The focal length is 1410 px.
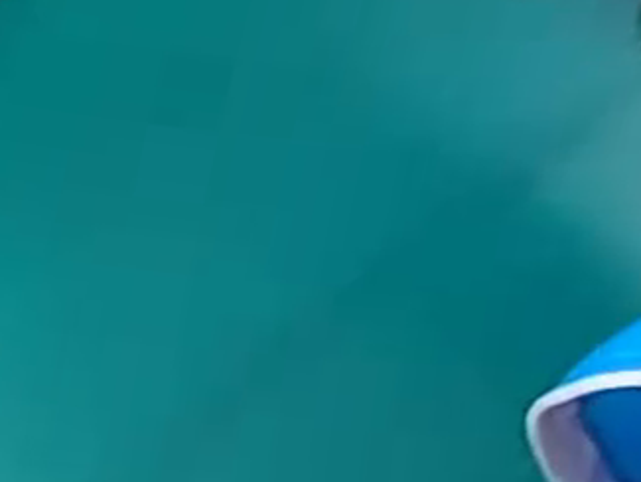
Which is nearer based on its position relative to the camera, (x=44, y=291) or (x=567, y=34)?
(x=44, y=291)

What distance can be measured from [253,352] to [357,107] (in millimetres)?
107

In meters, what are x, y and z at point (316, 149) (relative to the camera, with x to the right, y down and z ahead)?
(-0.002, -0.036, 0.560)

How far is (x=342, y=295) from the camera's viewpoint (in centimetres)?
54.7

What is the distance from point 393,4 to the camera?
0.586m

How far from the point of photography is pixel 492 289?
0.553m

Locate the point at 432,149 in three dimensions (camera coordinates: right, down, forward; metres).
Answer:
(0.043, -0.035, 0.564)

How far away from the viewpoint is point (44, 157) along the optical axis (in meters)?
0.531

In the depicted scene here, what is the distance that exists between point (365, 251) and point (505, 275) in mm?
54

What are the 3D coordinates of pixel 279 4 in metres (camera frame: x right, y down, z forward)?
(-0.017, -0.095, 0.581)

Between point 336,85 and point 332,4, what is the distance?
1.39 inches

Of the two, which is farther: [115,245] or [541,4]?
[541,4]

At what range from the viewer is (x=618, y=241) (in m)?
0.558

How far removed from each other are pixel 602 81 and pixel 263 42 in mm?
133

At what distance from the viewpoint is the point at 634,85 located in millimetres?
573

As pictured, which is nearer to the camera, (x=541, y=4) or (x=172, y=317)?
(x=172, y=317)

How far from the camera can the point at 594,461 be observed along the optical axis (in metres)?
0.387

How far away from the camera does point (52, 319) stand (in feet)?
1.703

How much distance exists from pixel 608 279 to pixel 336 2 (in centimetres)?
15.4

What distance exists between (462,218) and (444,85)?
0.055 m

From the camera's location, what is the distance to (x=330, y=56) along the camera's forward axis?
1.893ft
